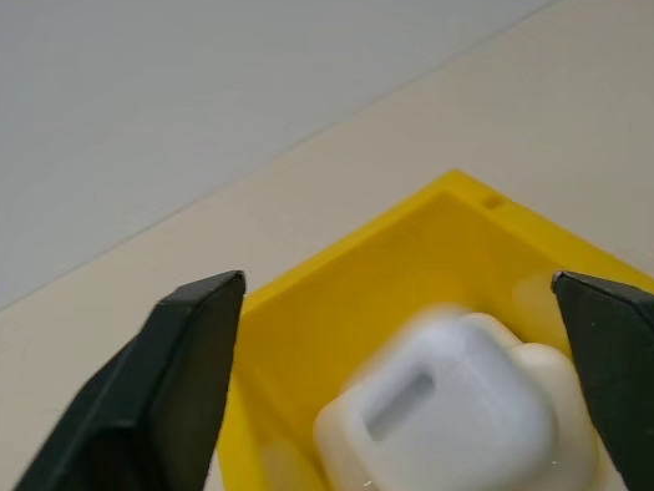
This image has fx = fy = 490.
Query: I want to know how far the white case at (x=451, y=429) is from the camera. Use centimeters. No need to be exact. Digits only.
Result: 14
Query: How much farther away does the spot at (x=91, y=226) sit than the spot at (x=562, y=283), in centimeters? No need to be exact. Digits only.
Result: 32
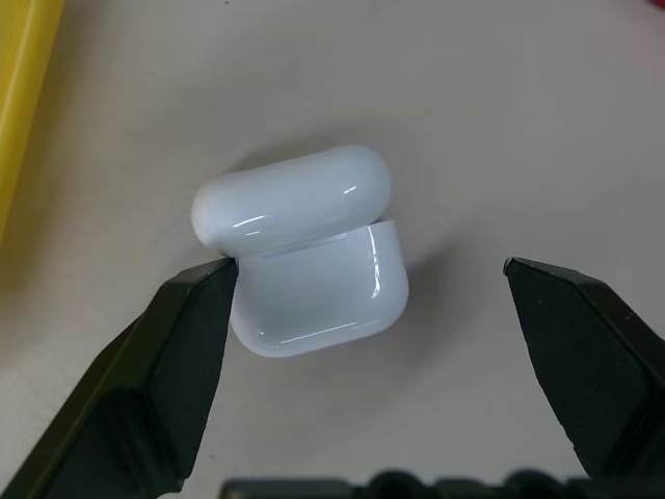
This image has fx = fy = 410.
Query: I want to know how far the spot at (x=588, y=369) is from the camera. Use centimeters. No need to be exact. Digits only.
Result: 7
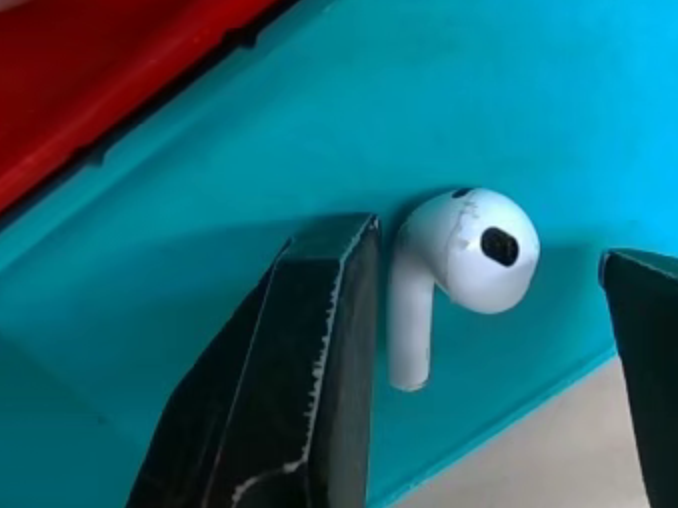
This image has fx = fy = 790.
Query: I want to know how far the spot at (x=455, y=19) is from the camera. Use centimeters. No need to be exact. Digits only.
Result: 9
